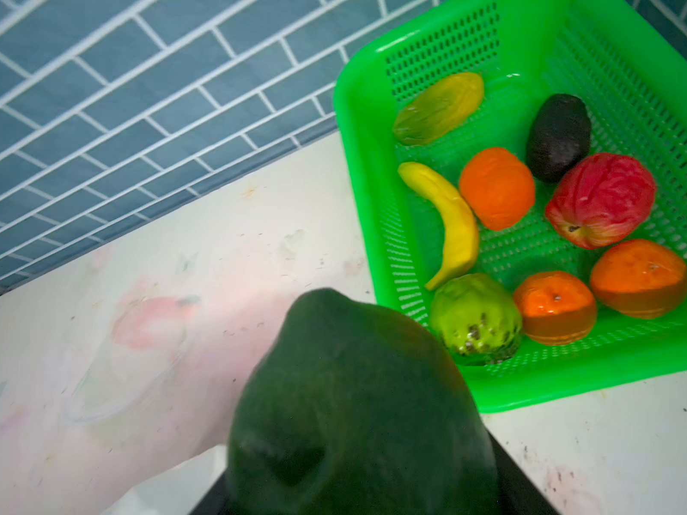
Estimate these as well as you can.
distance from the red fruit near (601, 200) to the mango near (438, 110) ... 19 centimetres
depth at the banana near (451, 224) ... 30 centimetres
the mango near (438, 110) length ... 12 centimetres
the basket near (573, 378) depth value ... 18 centimetres
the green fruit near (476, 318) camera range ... 22 centimetres
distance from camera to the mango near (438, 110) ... 34 centimetres
